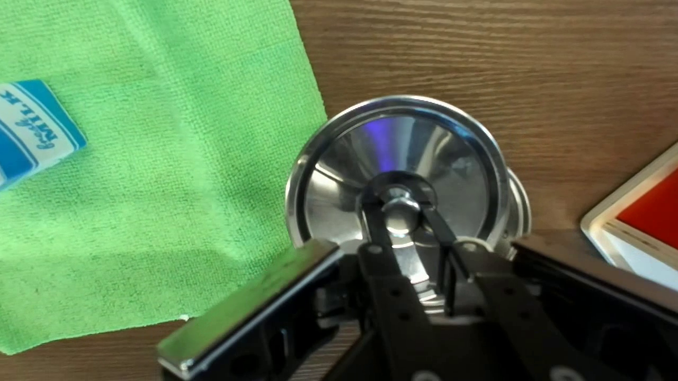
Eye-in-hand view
Depth to the point at column 465, row 266, please. (in cm) Format: JSON Answer: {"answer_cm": 11.9}
Tell me how far into the scene the lid near column 344, row 158 sits, measured from the camera. (in cm) Format: JSON Answer: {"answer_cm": 17.8}
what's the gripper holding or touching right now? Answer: It looks to be gripping the knob on the shiny metal lid.
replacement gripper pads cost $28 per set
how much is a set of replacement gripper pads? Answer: A set costs $28.
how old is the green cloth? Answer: can't tell from the photo
Compare the depth of the point at column 388, row 129 and the point at column 543, row 100. Which is farther? Format: JSON Answer: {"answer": "point at column 543, row 100"}
what depth is the ball knob near column 401, row 216 at
(in cm) Format: JSON Answer: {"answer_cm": 16.9}
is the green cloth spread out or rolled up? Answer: spread out, mostly flat
